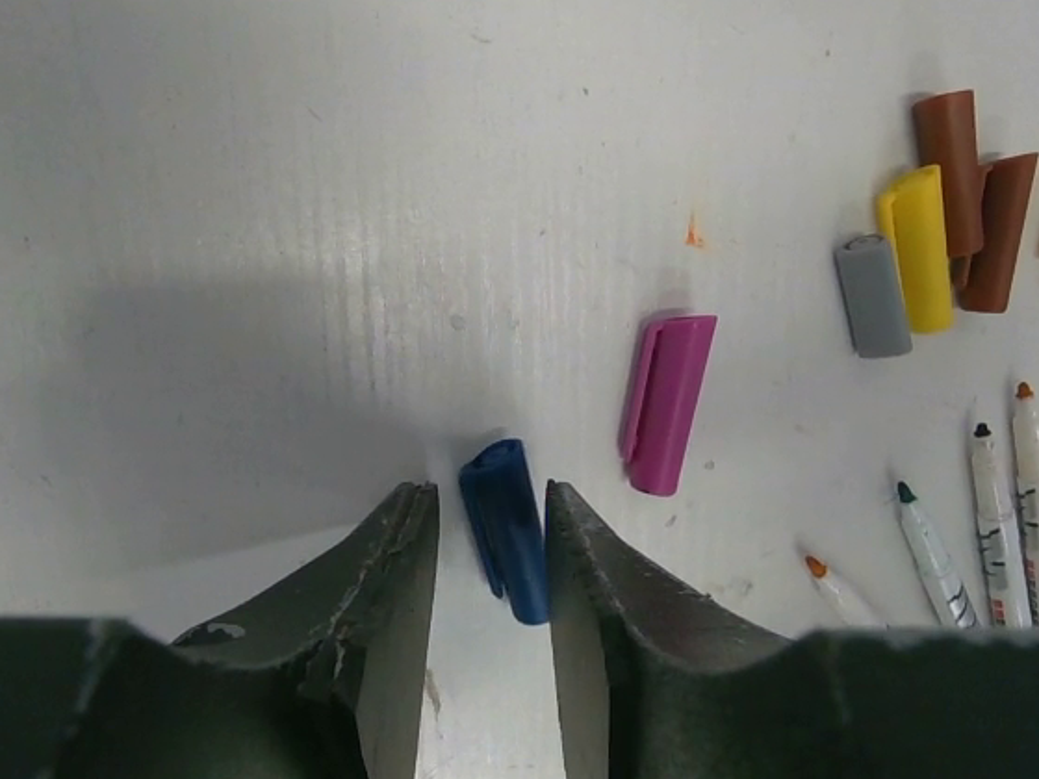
**How much is the width of the purple pen cap @ <674, 355>?
1: 2.7 cm
2: 4.9 cm
3: 1.4 cm**
3

**Before I go further, how long is the purple pen cap @ <674, 355>?
1: 6.7 cm
2: 2.4 cm
3: 4.0 cm**
3

**The yellow cap @ <913, 203>, length end to end?
1: 1.9 cm
2: 4.1 cm**
2

**i need the depth for the yellow cap @ <913, 203>
1: 58.3 cm
2: 32.2 cm
3: 17.8 cm
4: 9.8 cm**
3

**I want to know how far the blue cap @ <496, 481> is from the camera.
1: 9.7 cm
2: 14.9 cm**
2

